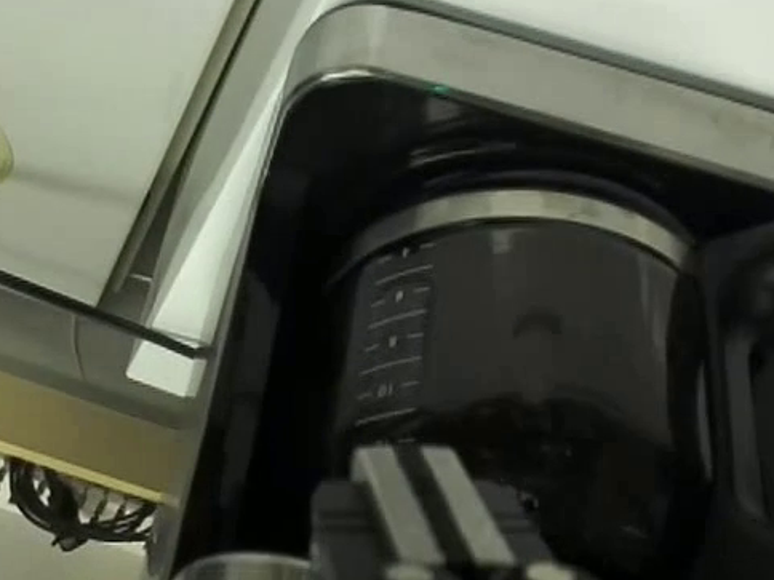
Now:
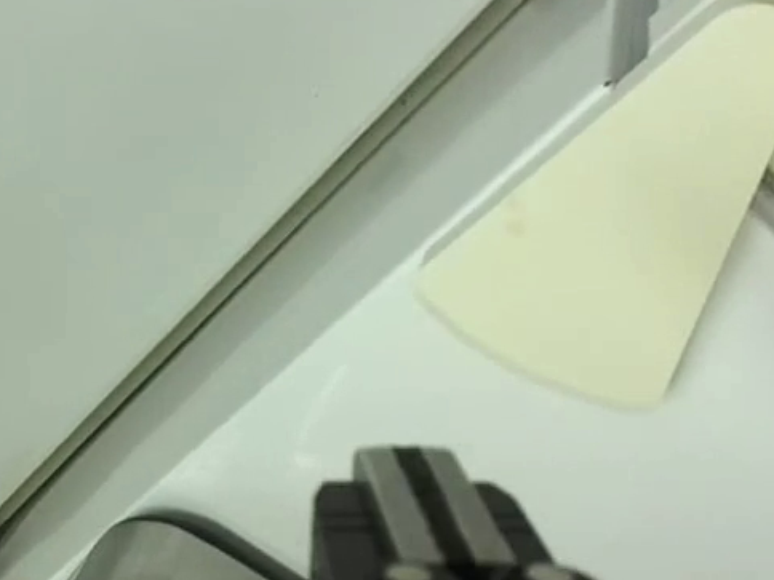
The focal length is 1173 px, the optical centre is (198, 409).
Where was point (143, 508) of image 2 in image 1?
[329, 5]
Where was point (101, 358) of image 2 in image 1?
out of view
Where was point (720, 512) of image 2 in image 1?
out of view
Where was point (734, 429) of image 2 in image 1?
out of view
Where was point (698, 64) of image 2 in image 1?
out of view
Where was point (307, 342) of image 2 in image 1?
out of view
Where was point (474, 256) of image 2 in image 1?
out of view
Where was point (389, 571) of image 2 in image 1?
on the gripper
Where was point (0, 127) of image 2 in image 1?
out of view
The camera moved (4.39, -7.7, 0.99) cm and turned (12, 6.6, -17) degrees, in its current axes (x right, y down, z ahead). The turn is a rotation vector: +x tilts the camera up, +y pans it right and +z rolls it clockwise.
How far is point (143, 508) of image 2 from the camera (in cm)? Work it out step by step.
Same point in image 1: (329, 5)
Lens distortion: small
Without the rotation = (329, 5) rotated by (-12, -6.6, 17) degrees = (263, 297)
Disparity in y = 297 - 508 = -211 px
Pixels from centre = 297 - 409 = -112 px
Depth = (focal length * move down - pixels from centre * move ahead) / disparity = (1173 * (-7.7) - (-112) * 0.99) / (-211) = (-9032.1 - (-110.88)) / (-211) = -8921.22 / (-211) = 42.3 cm
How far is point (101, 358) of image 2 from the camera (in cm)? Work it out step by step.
Same point in image 1: out of view, so can't triangulate
Depth: about 58.1 cm
